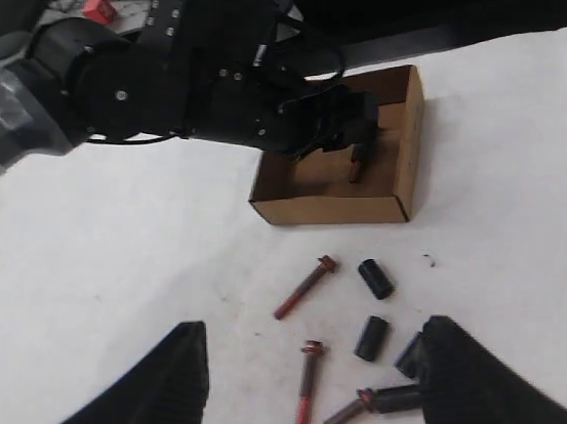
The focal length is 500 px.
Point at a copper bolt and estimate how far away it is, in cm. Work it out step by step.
Pixel: (328, 265)
Endpoints: (274, 317), (332, 259)
Size in the image = sqrt((332 - 274)^2 + (317 - 259)^2) = 82 px
Real size: about 7.7 cm
Depth = focal length * real size / size in the image = 500 * 7.7 / 82 = 47.0 cm
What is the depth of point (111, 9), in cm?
78.8
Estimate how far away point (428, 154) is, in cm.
50.5
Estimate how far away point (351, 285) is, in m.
0.463
